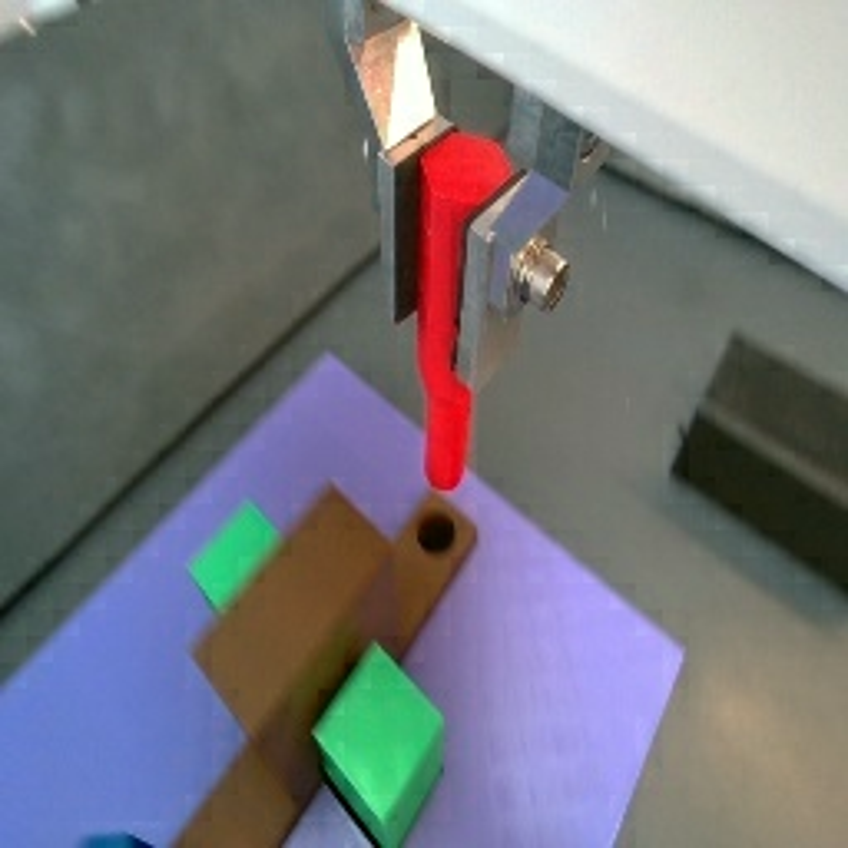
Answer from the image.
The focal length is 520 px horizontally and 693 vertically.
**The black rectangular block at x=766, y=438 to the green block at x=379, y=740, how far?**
About 318 millimetres apart.

